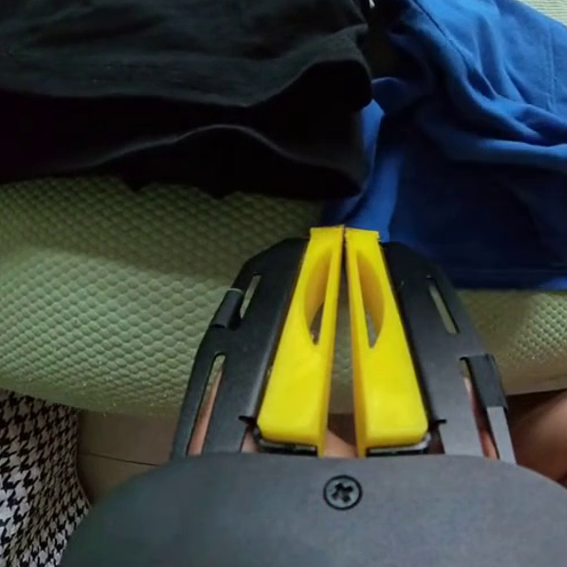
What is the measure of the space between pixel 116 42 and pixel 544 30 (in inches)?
18.14

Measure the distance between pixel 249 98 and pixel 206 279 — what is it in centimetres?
12.7

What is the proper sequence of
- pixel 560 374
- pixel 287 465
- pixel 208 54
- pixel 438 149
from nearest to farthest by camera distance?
pixel 287 465 → pixel 208 54 → pixel 438 149 → pixel 560 374

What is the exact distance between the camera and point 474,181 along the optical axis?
8.58 inches

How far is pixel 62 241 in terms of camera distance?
0.738ft

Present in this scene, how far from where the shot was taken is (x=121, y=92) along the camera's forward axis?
161mm

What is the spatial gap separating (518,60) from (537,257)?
222mm

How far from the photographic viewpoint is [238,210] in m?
0.237

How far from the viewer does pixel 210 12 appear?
0.564ft

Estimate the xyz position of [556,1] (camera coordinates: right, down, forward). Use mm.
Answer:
(445, -486, 270)

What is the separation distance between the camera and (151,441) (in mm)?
792

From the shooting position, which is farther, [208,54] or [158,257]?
[158,257]

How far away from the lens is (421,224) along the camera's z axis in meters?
0.228

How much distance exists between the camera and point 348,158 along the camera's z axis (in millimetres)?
174

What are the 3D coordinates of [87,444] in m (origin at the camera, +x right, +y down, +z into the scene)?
(-0.575, 0.458, 0.777)

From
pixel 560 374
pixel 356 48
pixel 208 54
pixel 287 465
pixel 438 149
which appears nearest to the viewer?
pixel 287 465

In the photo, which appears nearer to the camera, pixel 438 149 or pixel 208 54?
pixel 208 54

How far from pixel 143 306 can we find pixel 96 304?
1.54 inches

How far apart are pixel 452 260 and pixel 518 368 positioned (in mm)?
145

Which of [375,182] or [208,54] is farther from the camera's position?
[375,182]

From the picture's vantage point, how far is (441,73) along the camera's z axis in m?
0.172

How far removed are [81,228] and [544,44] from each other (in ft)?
1.715

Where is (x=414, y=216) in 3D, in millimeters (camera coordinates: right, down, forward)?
(100, -51, 227)
